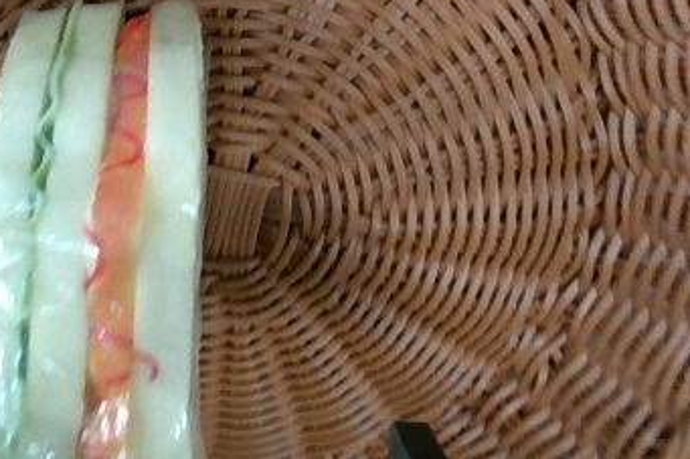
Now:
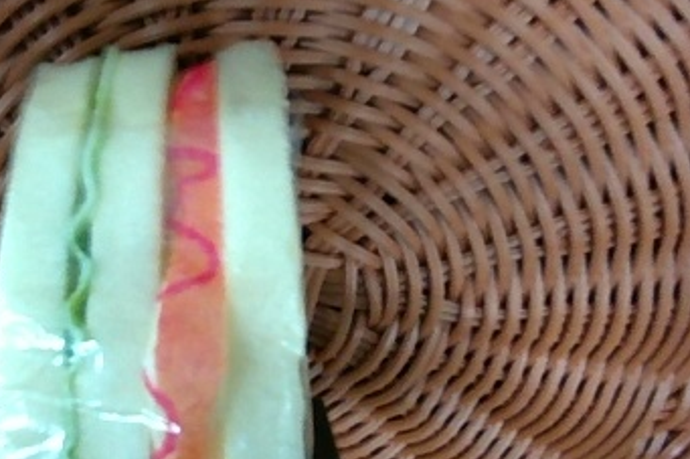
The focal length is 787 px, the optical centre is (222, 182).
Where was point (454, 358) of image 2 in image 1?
[367, 264]
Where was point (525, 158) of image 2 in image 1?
[415, 104]
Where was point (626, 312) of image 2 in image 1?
[496, 227]
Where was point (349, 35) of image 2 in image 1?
[285, 9]
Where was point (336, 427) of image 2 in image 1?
[278, 321]
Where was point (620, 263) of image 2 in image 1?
[490, 188]
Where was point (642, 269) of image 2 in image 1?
[507, 193]
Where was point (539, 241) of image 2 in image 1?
[428, 169]
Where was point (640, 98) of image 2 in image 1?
[499, 61]
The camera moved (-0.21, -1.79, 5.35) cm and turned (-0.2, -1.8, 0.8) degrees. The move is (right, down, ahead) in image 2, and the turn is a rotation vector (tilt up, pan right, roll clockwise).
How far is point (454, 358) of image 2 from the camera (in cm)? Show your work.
In image 1: (367, 264)
Lens distortion: small
Without the rotation = (367, 264) rotated by (0.2, 1.8, -0.8) degrees = (394, 260)
Disparity in y = 260 - 358 = -98 px
Pixels from centre = 260 - 182 = 78 px
Depth = (focal length * move down - pixels from centre * move ahead) / disparity = (787 * (-1.79) - 78 * 5.35) / (-98) = (-1408.73 - 417.3) / (-98) = -1826.03 / (-98) = 18.6 cm
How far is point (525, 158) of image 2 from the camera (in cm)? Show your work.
In image 1: (415, 104)
Lens distortion: small
Without the rotation = (415, 104) rotated by (0.2, 1.8, -0.8) degrees = (440, 98)
Disparity in x = 440 - 525 = -85 px
Pixels from centre = 440 - 222 = 218 px
Depth = (focal length * move right - pixels from centre * move ahead) / disparity = (787 * (-0.21) - 218 * 5.35) / (-85) = (-165.27 - 1166.3) / (-85) = -1331.57 / (-85) = 15.7 cm
